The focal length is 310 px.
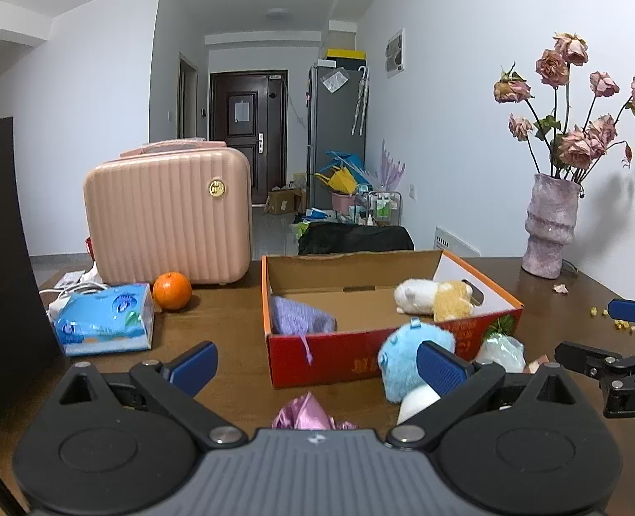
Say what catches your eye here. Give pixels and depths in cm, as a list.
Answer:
- table [236,313]: 46.1 cm
- pink case [169,217]: 47.0 cm
- cardboard box [349,279]: 53.5 cm

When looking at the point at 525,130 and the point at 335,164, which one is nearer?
the point at 525,130

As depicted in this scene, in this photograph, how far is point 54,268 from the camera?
2.271m

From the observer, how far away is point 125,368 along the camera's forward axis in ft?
1.047

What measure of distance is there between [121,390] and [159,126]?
3.037 m

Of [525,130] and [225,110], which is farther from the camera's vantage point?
[225,110]

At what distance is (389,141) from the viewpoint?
229.4 cm

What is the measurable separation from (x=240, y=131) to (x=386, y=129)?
2.748m

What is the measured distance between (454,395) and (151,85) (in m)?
2.936

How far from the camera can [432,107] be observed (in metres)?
1.553

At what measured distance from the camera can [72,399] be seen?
0.214ft

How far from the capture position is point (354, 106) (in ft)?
9.201

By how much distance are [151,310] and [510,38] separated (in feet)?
4.602

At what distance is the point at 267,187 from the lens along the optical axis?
4.702 meters

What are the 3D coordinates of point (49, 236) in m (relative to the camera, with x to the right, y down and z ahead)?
(-2.751, -0.248, 2.334)

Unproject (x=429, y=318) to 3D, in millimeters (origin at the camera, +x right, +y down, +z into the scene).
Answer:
(170, 90, 449)

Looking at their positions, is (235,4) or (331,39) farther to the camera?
(331,39)

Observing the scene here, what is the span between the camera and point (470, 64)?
1.115 meters
